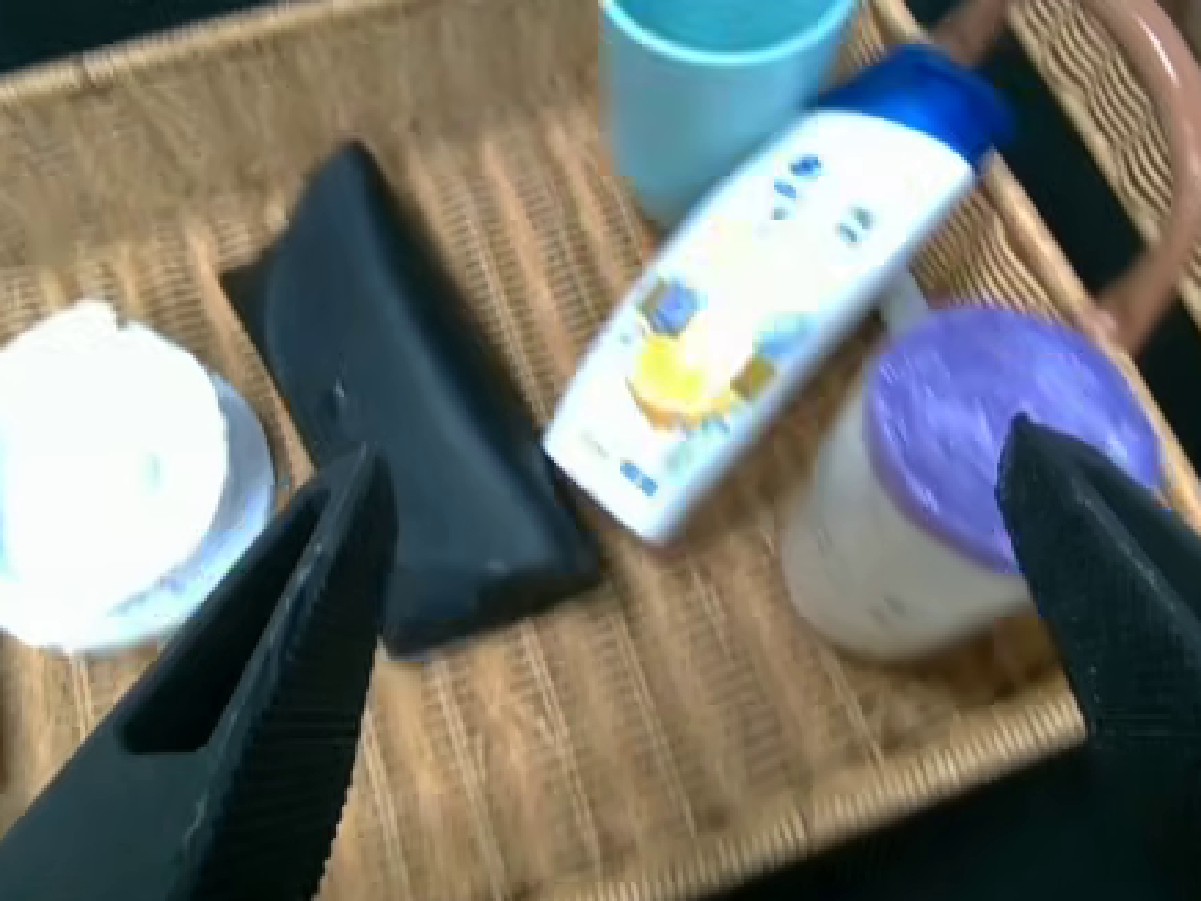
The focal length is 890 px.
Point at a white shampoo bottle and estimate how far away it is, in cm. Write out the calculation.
Location: (767, 290)
Edge pixels: (580, 484), (958, 64)
Size in pixels = sqrt((958 - 580)^2 + (484 - 64)^2) = 565 px
Real size: about 15.9 cm
Distance from the camera = focal length * real size / size in pixels = 890 * 15.9 / 565 = 25.0 cm
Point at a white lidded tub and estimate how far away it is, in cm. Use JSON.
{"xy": [78, 483], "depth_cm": 28.5}
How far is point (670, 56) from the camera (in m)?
0.238
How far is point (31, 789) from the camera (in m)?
0.276
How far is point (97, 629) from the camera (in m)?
0.277
